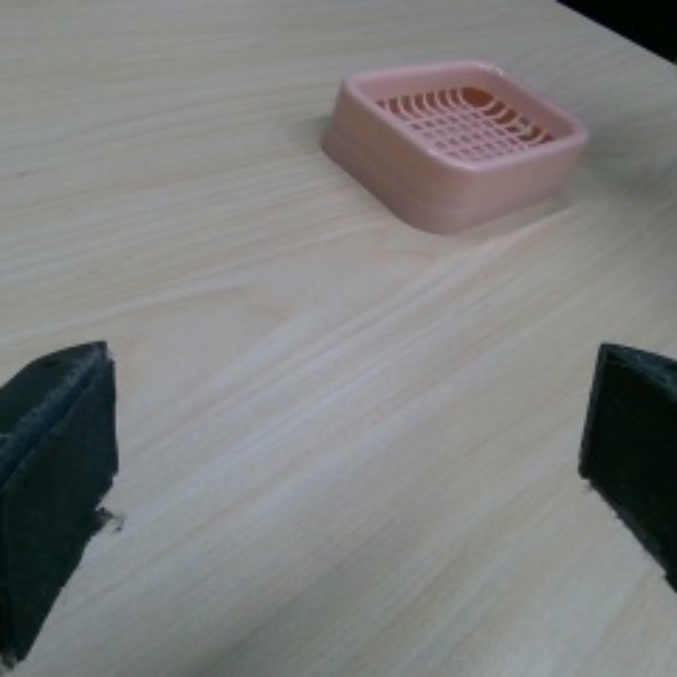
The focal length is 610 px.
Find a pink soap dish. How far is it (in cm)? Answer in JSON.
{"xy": [413, 139], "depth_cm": 26.2}
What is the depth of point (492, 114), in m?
0.339
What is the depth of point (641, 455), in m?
0.089
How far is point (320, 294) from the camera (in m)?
0.230
